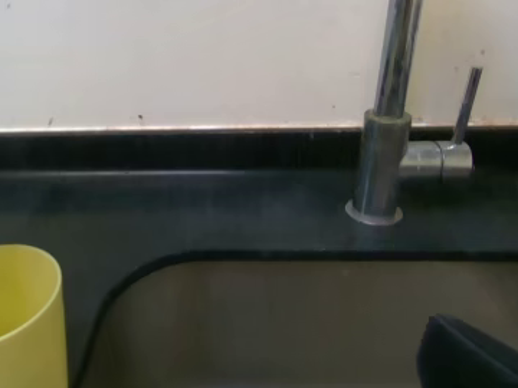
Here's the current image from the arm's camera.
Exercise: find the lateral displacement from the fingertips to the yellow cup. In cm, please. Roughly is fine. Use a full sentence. The TCP must translate sideways to align with the yellow cup, by 11 centimeters to the left.
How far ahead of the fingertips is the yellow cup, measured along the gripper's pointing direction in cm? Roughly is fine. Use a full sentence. The remaining forward travel before the fingers are even with the yellow cup is 13 centimeters.
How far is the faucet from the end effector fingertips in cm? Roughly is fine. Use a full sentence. The distance separating the faucet from the fingertips is 33 centimeters.
